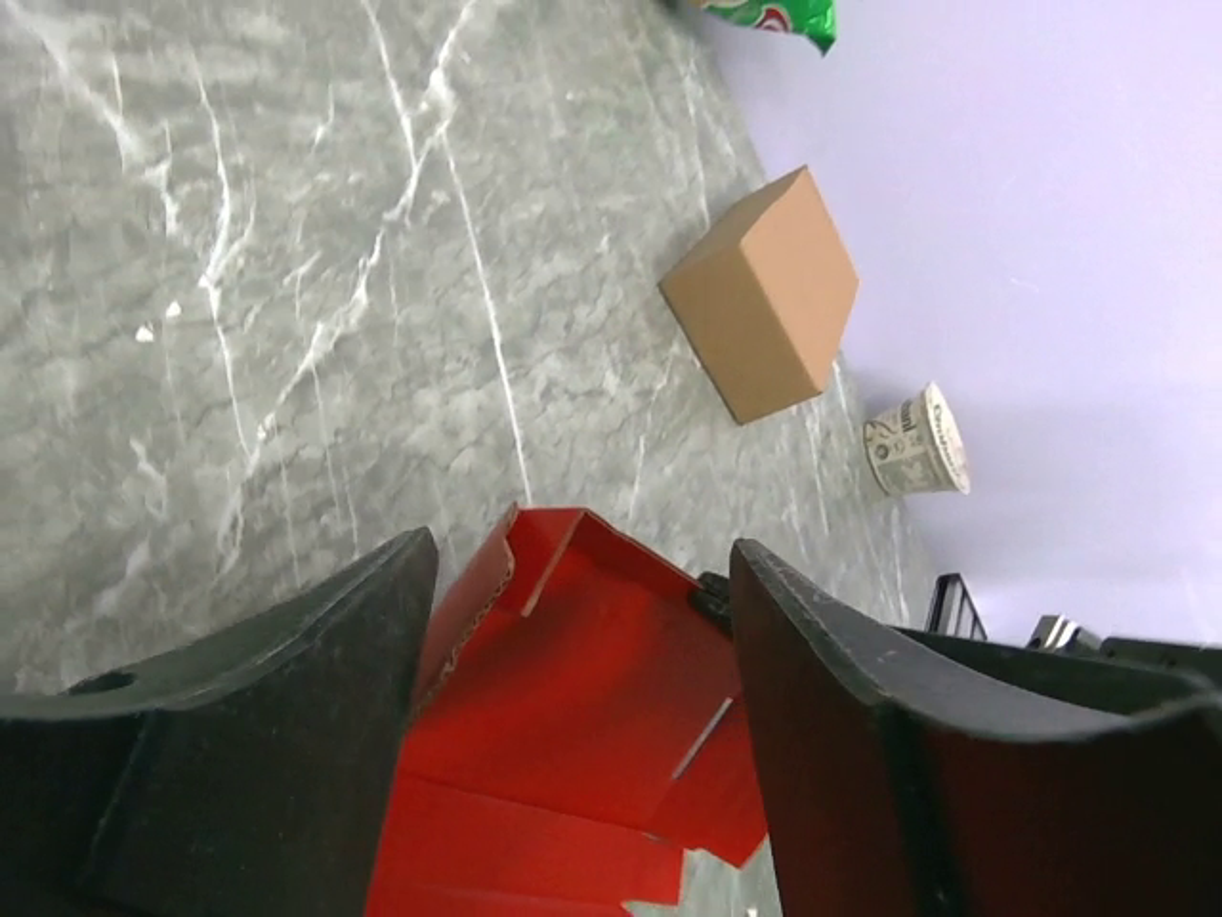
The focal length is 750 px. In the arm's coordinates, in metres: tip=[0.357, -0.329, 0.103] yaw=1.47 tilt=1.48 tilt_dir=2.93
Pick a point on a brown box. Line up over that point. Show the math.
Brown box: at (760, 295)
Going straight down, the gripper lands at: (495, 581)
Gap right in the picture ~ 0.160 m
Gap up in the picture ~ 0.206 m
Picture right, in the arm's axes = (cos(yaw), sin(yaw)) = (cos(1.47), sin(1.47)) = (0.101, 0.995)
Picture up, in the arm's axes = (-sin(yaw), cos(yaw)) = (-0.995, 0.101)
Move = gap right * picture right + gap up * picture up = 0.160 * (0.101, 0.995) + 0.206 * (-0.995, 0.101) = (-0.189, 0.180) m
New position = tip + move = (0.357, -0.329) + (-0.189, 0.180) = (0.168, -0.149) m
Length of the move = sqrt((-0.189)**2 + 0.180**2) = 0.261 m
Lined up before the move (within 0.02 m)? 0.261 >= 0.02, so no
